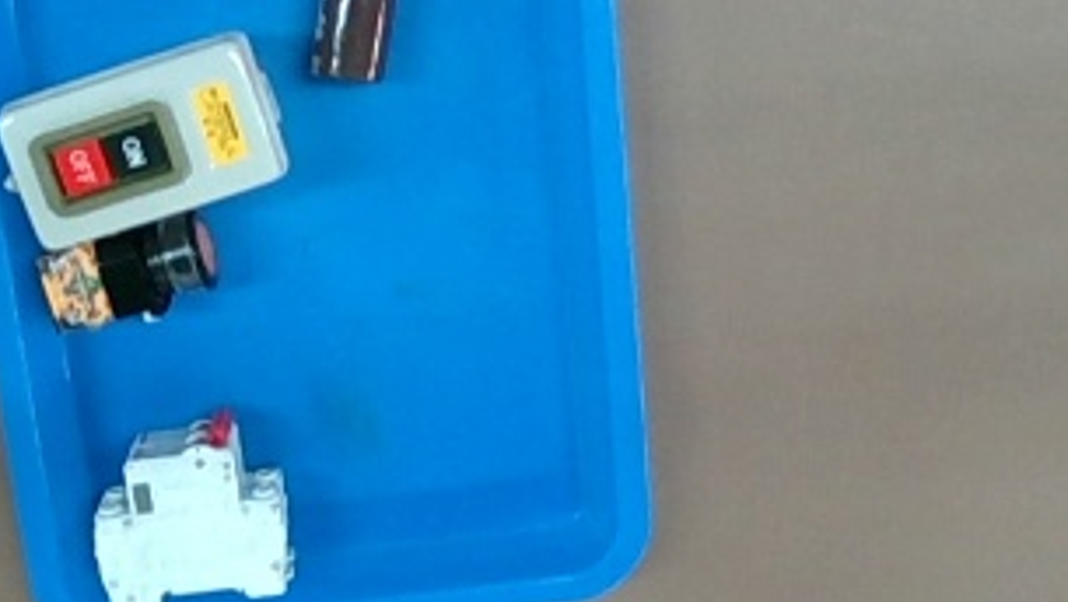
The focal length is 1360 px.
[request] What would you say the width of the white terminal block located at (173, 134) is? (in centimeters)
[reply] around 5.8 cm
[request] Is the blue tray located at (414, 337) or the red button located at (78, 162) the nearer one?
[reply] the red button
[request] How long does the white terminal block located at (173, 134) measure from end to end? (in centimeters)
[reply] around 10.3 cm
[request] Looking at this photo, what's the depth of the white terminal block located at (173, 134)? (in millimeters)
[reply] around 510 mm
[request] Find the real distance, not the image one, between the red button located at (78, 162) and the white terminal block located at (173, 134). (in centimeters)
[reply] around 3.7 cm
